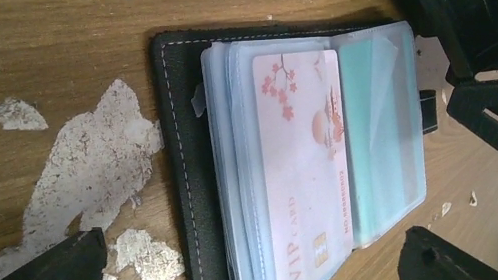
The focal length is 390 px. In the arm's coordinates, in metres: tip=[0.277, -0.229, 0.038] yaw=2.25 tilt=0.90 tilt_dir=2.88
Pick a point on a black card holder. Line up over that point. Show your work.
Black card holder: pixel (219, 199)
Spot straight below the gripper: (186, 234)
Gap right in the image ≈ 0.011 m
Gap up in the image ≈ 0.009 m
Image right, in the arm's axes = (cos(yaw), sin(yaw)) = (cos(2.25), sin(2.25)) = (-0.628, 0.778)
Image up, in the arm's axes = (-sin(yaw), cos(yaw)) = (-0.778, -0.628)
Move = gap right × image right + gap up × image up = 0.011 × (-0.628, 0.778) + 0.009 × (-0.778, -0.628) = (-0.014, 0.003) m
Goal = tip + move = (0.277, -0.229) + (-0.014, 0.003) = (0.263, -0.226) m
Distance to move = √((-0.014)² + 0.003²) = 0.014 m
Already lined up (within 0.02 m)? 0.014 < 0.02, so yes
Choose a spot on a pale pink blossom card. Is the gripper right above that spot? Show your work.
Pale pink blossom card: pixel (299, 169)
Spot straight below the gripper: (186, 234)
Gap right in the image ≈ 0.042 m
Gap up in the image ≈ 0.016 m
Image right, in the arm's axes = (cos(yaw), sin(yaw)) = (cos(2.25), sin(2.25)) = (-0.628, 0.778)
Image up, in the arm's axes = (-sin(yaw), cos(yaw)) = (-0.778, -0.628)
Move = gap right × image right + gap up × image up = 0.042 × (-0.628, 0.778) + 0.016 × (-0.778, -0.628) = (-0.039, 0.023) m
Goal = tip + move = (0.277, -0.229) + (-0.039, 0.023) = (0.238, -0.206) m
Distance to move = √((-0.039)² + 0.023²) = 0.045 m
Lined up (within 0.02 m)? 0.045 ≥ 0.02, so no
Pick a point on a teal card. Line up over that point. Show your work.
Teal card: pixel (379, 129)
Spot straight below the gripper: (186, 234)
Gap right in the image ≈ 0.097 m
Gap up in the image ≈ 0.030 m
Image right, in the arm's axes = (cos(yaw), sin(yaw)) = (cos(2.25), sin(2.25)) = (-0.628, 0.778)
Image up, in the arm's axes = (-sin(yaw), cos(yaw)) = (-0.778, -0.628)
Move = gap right × image right + gap up × image up = 0.097 × (-0.628, 0.778) + 0.030 × (-0.778, -0.628) = (-0.084, 0.057) m
Goal = tip + move = (0.277, -0.229) + (-0.084, 0.057) = (0.193, -0.172) m
Distance to move = √((-0.084)² + 0.057²) = 0.102 m
Already lined up (within 0.02 m)? 0.102 ≥ 0.02, so no
